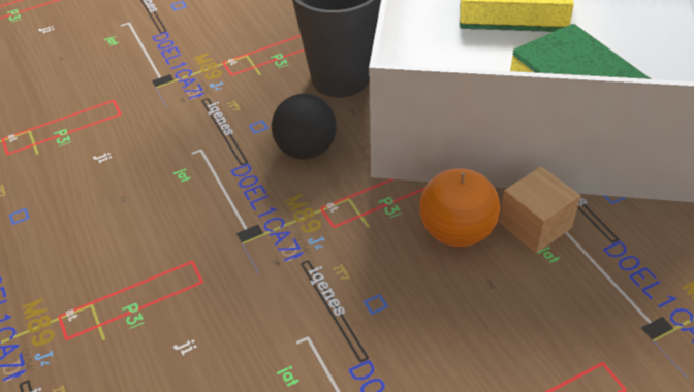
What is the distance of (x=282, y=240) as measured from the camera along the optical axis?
0.636m

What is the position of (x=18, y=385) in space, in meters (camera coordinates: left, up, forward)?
(0.234, -0.135, 0.556)

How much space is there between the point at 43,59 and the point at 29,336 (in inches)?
13.42

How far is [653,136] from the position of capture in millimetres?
604

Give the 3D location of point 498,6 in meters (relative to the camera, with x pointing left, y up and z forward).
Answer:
(-0.149, 0.186, 0.784)

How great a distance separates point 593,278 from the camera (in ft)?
1.979

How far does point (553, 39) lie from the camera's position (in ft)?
2.397

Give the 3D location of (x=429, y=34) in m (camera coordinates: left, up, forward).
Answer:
(-0.083, 0.164, 0.805)

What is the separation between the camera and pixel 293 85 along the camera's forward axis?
2.508 feet

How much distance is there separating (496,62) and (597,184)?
0.181 meters

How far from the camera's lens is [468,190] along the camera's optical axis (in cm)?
59.2

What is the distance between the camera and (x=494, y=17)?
793mm

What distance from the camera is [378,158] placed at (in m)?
0.661

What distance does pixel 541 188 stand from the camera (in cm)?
61.1

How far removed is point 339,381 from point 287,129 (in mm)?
217
